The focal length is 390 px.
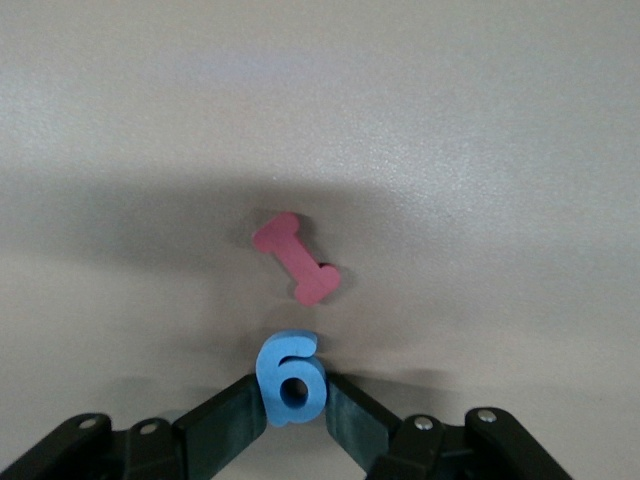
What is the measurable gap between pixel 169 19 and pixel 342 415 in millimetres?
142

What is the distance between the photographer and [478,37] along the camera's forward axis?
13.0cm

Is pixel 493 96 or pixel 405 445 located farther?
pixel 493 96

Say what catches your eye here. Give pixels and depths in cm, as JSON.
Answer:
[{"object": "pink bone", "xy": [297, 259], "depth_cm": 13.1}]

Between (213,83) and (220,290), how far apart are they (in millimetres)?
72

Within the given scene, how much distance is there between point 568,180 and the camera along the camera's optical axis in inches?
5.33

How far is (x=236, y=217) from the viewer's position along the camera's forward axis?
137mm

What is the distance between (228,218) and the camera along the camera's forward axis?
137 millimetres

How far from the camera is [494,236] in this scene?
138 mm

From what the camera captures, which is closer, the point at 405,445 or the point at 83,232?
the point at 405,445

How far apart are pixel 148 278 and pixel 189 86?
2.71 inches

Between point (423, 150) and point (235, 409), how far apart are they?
10.7 cm

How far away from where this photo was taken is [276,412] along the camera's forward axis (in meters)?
0.130

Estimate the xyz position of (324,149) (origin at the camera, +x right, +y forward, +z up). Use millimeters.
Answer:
(1, 134, 32)

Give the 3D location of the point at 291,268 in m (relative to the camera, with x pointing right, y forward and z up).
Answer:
(-0.010, 0.132, -0.009)

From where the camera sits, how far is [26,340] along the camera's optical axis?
0.141 metres

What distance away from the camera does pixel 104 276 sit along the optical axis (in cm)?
13.9
